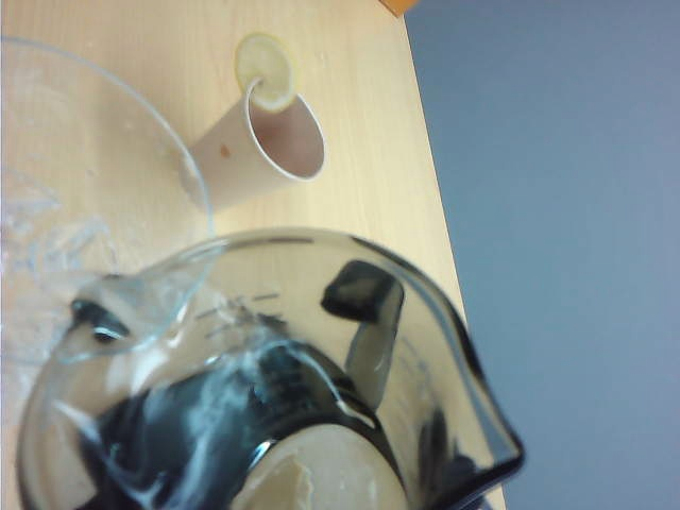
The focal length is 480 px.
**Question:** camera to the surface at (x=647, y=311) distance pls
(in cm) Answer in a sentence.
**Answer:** The surface at (x=647, y=311) has a depth from the camera of 52.9 centimetres.

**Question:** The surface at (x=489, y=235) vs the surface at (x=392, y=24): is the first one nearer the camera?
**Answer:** yes

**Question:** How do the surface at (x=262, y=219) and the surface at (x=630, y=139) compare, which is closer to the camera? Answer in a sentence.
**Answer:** Looking at the surface at (x=262, y=219) and the surface at (x=630, y=139), what sits nearer the lens is the surface at (x=262, y=219).

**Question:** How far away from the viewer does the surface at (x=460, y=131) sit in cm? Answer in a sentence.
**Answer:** Relative to the camera, the surface at (x=460, y=131) sits at a depth of 72.3 centimetres.

